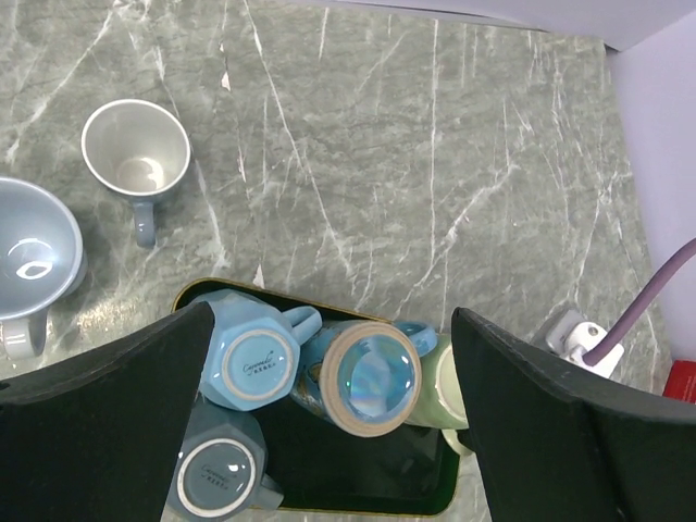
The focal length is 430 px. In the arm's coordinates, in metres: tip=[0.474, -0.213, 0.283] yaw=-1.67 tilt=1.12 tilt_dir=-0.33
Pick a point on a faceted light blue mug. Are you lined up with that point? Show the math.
Faceted light blue mug: at (252, 361)
Where the gripper would land if lowered straight down: (246, 326)
Gap right in the picture ≈ 0.006 m
Gap up in the picture ≈ -0.021 m
Picture right, in the arm's axes = (cos(yaw), sin(yaw)) = (cos(-1.67), sin(-1.67)) = (-0.099, -0.995)
Picture up, in the arm's axes = (-sin(yaw), cos(yaw)) = (0.995, -0.099)
Move = gap right × picture right + gap up × picture up = 0.006 × (-0.099, -0.995) + (-0.021) × (0.995, -0.099) = (-0.021, -0.004) m
Target = tip + move = (0.474, -0.213) + (-0.021, -0.004) = (0.453, -0.217) m
Length of the move = √((-0.021)² + (-0.004)²) = 0.021 m
Lined up (within 0.02 m)? 0.021 ≥ 0.02, so no
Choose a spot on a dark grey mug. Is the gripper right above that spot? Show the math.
Dark grey mug: at (221, 479)
Where the gripper would land if lowered straight down: (246, 326)
Gap right in the picture ≈ -0.009 m
Gap up in the picture ≈ -0.094 m
Picture right, in the arm's axes = (cos(yaw), sin(yaw)) = (cos(-1.67), sin(-1.67)) = (-0.099, -0.995)
Picture up, in the arm's axes = (-sin(yaw), cos(yaw)) = (0.995, -0.099)
Move = gap right × picture right + gap up × picture up = -0.009 × (-0.099, -0.995) + (-0.094) × (0.995, -0.099) = (-0.093, 0.018) m
Target = tip + move = (0.474, -0.213) + (-0.093, 0.018) = (0.381, -0.195) m
Length of the move = √((-0.093)² + 0.018²) = 0.095 m
Lined up (within 0.02 m)? 0.095 ≥ 0.02, so no
